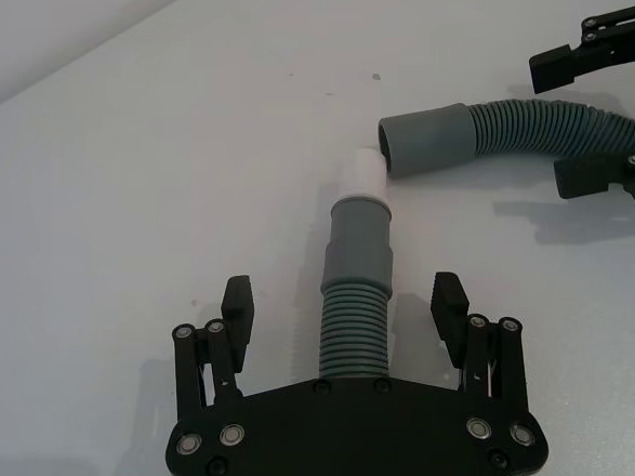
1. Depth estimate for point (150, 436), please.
Roughly 0.146m.
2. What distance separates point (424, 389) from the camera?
Maybe 0.097m.
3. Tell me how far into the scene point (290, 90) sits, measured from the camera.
I'd say 0.229m.
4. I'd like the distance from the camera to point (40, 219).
Approximately 0.195m.
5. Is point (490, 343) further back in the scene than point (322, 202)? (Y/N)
N
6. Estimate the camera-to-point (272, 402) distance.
I'd say 0.094m.
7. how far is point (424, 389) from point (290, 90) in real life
Close to 0.179m.
